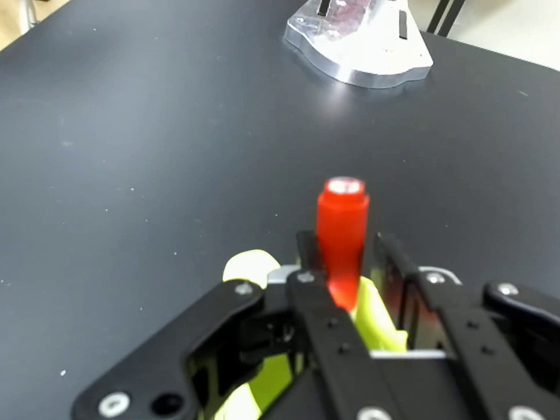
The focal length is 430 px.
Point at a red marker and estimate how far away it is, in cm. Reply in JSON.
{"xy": [343, 199], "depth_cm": 15.1}
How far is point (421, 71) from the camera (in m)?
0.53
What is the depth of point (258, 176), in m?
0.37
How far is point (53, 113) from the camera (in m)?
0.37
